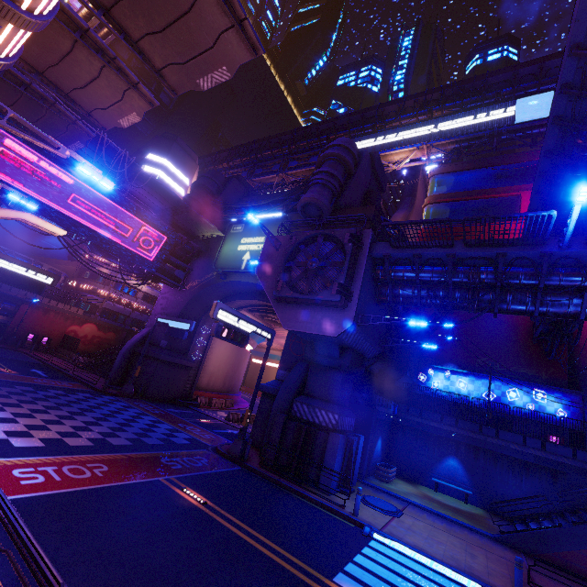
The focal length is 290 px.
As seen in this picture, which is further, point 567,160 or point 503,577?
point 567,160

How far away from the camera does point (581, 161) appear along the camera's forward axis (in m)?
13.8

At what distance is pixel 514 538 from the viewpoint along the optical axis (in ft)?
45.6

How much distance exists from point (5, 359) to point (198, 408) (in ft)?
59.1

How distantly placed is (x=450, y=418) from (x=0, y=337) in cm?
4653

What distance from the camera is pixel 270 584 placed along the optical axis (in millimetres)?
7062

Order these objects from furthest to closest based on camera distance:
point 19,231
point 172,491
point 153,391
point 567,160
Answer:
point 19,231 → point 153,391 → point 567,160 → point 172,491

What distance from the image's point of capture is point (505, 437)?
20.3 meters

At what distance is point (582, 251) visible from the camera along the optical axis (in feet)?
37.6

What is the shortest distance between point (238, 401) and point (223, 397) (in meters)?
7.88

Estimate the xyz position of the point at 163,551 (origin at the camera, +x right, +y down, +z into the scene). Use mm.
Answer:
(-3171, 6309, 7172)

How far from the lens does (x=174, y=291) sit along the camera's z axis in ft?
103

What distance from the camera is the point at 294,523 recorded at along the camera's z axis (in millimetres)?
10602

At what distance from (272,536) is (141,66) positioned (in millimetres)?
92213

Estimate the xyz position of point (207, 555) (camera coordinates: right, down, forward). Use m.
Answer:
(-2.19, 6.68, 7.49)

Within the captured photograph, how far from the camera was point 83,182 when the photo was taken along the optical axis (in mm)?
21438

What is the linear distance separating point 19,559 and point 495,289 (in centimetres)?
1821

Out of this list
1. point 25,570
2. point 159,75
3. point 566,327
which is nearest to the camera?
point 25,570

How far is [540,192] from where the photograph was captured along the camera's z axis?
1700cm

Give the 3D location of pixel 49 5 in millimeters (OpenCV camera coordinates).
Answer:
(-3873, -4588, 4668)

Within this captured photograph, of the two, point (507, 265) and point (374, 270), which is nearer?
point (507, 265)

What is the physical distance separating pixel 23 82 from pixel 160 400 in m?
24.5

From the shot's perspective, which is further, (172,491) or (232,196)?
(232,196)
